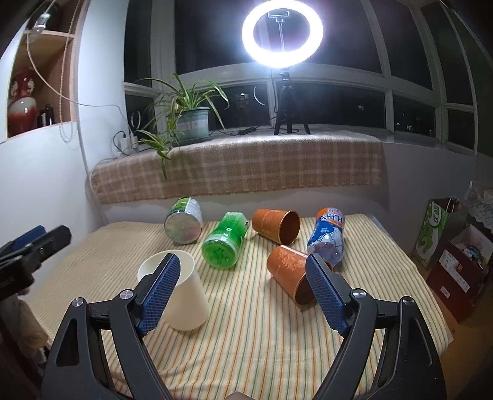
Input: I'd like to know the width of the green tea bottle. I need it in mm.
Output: 60
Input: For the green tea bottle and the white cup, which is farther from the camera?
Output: green tea bottle
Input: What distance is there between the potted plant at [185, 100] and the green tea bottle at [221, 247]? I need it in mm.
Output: 502
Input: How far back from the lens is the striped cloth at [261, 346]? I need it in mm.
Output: 186
